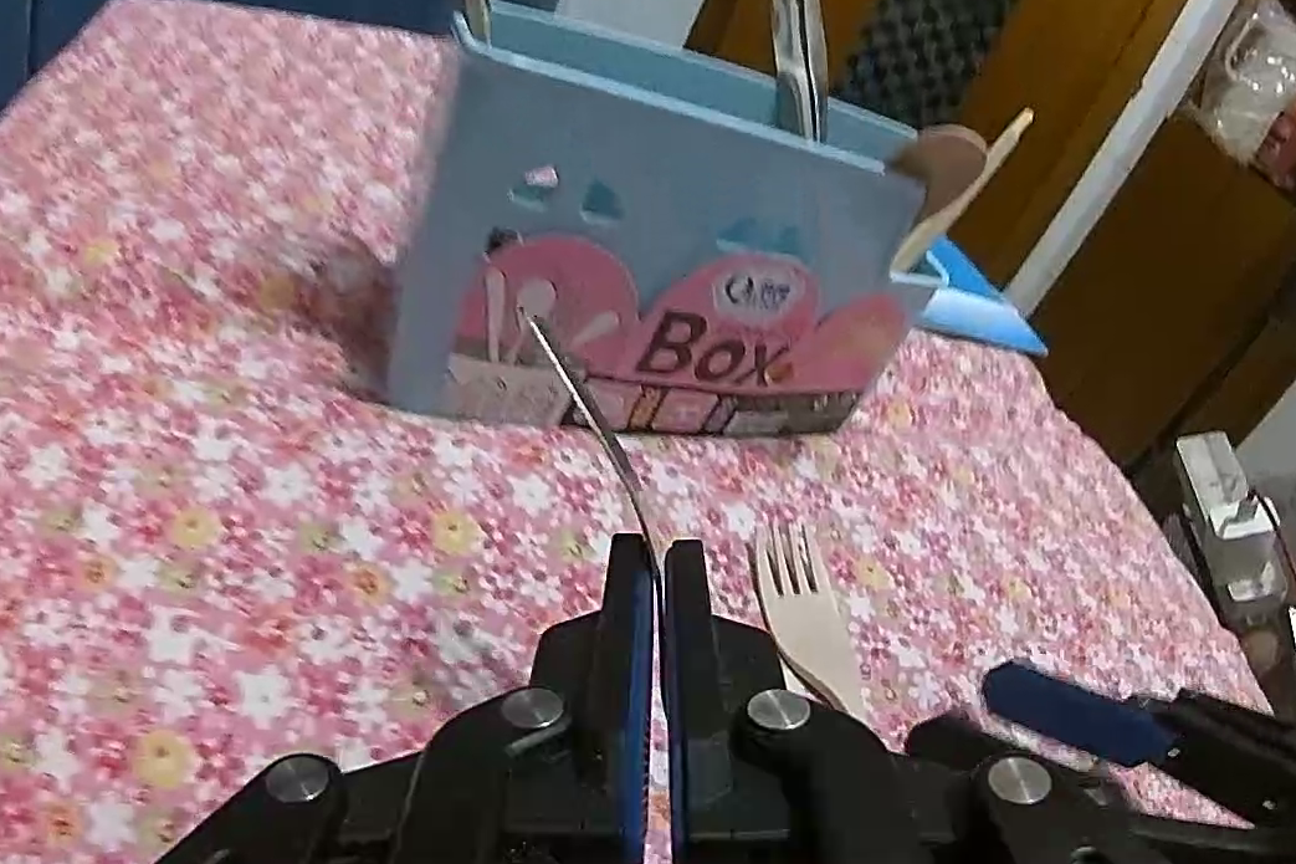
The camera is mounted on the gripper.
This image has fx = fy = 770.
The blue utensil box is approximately 129 mm in width.
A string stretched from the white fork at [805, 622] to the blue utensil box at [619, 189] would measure 137 mm.
